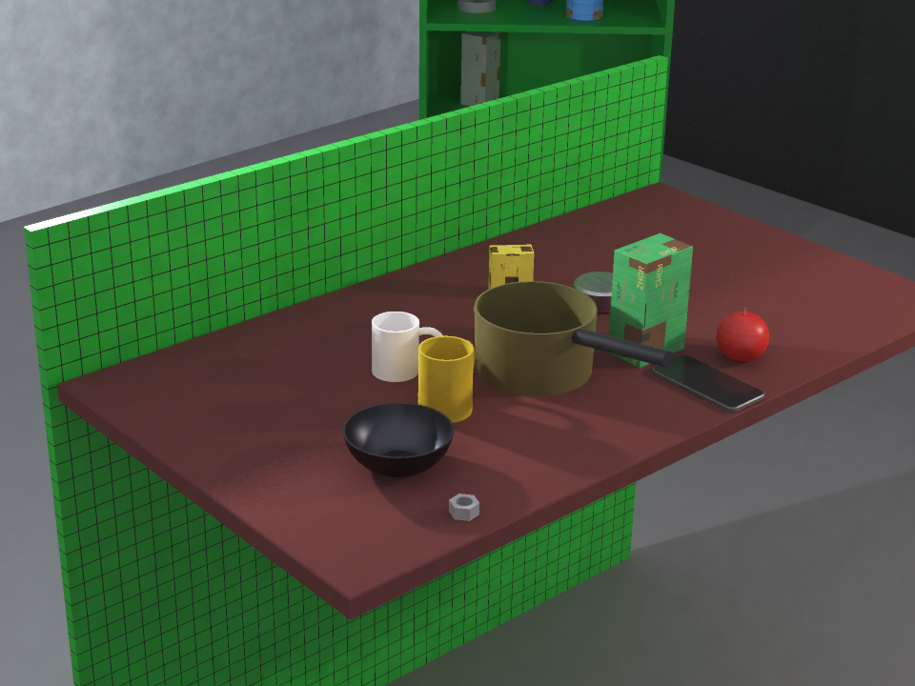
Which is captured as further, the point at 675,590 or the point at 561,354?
the point at 675,590

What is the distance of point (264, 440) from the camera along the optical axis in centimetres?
215.5

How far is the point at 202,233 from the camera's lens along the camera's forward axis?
7.781ft

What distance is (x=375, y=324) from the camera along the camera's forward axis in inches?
90.95

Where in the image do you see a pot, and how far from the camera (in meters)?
(544, 353), 2.244 meters

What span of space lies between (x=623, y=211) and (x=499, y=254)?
0.43 meters

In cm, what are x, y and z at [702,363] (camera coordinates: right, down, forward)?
(34.6, 2.9, 235.1)

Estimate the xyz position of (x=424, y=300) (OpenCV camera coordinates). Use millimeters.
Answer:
(-50, -65, 2539)

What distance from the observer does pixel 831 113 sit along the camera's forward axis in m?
4.95

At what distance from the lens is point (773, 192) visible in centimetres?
518.2

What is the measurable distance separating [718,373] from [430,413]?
44.4cm

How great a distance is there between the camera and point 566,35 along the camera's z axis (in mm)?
4198

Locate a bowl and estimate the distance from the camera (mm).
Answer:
[397, 437], 2144 mm

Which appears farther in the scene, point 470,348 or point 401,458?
point 470,348

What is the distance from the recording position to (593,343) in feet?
7.27

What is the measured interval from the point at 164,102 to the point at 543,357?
3.17m

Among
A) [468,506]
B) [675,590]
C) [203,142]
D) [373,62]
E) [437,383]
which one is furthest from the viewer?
[373,62]

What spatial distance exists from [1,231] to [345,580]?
3225 millimetres

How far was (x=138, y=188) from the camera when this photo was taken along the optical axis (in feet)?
16.84
